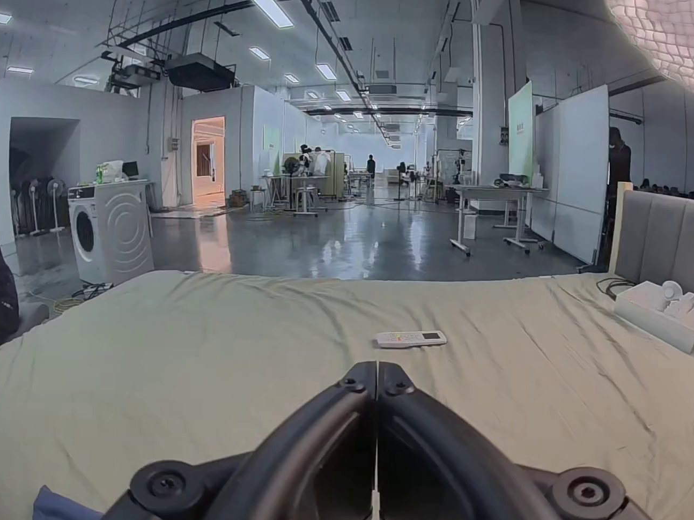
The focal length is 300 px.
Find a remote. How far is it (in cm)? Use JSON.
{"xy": [393, 338], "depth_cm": 65.7}
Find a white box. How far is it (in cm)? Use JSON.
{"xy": [636, 304], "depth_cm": 64.4}
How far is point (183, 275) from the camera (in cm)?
102.0
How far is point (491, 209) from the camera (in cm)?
597.0
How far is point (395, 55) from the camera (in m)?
7.008
